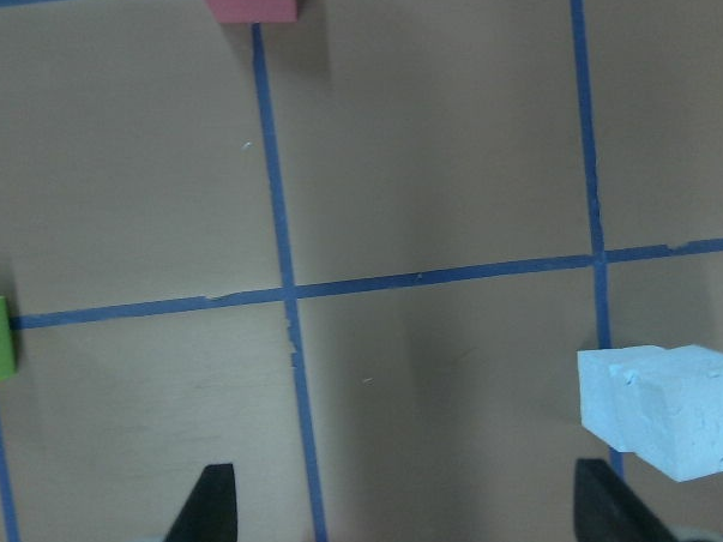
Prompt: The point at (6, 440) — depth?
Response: 44.5 centimetres

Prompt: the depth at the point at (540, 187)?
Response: 44.4 centimetres

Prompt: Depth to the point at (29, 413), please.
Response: 44.5 centimetres

